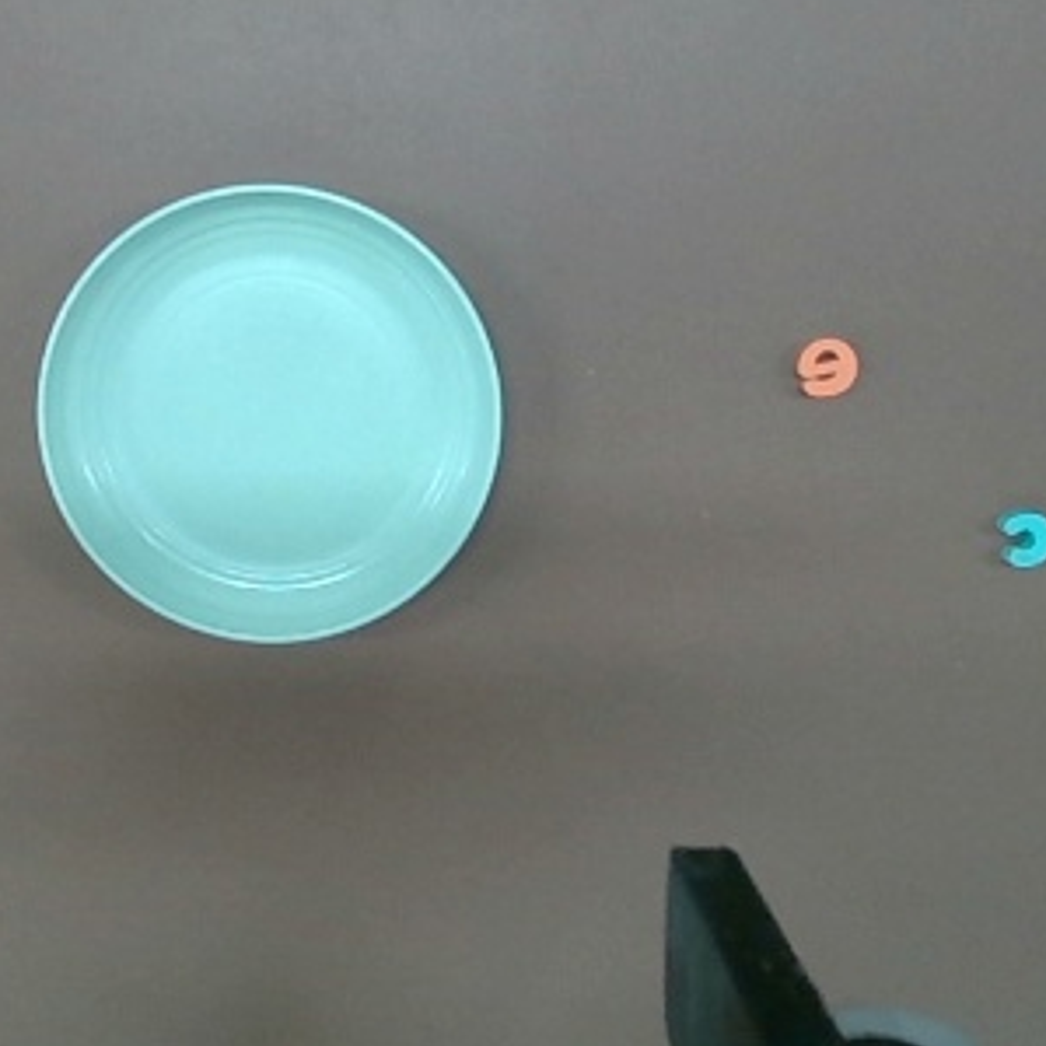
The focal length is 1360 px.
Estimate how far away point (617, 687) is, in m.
0.611
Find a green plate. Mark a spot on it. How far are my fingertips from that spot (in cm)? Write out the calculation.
Where the fingertips would meet: at (272, 877), depth ≈ 16.4 cm
Green plate: at (271, 386), depth ≈ 59.3 cm
Forward = object depth - fingertip depth = 59.3 - 16.4 = 42.9 cm
Right of the fingertips ≈ -2.7 cm
Down from the fingertips ≈ -5.3 cm
Total distance = √(forward² + right² + down²) = √(42.9² + (-2.7)² + (-5.3)²) = 43.3 cm
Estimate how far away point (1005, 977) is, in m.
0.622
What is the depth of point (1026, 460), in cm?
59.4
